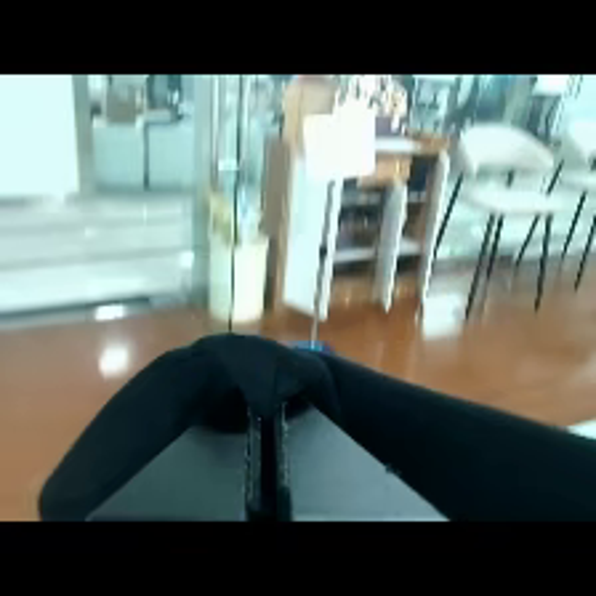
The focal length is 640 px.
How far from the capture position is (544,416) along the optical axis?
2.428 metres

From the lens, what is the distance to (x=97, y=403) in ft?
7.556

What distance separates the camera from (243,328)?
2985 mm

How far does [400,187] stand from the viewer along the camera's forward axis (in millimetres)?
3023
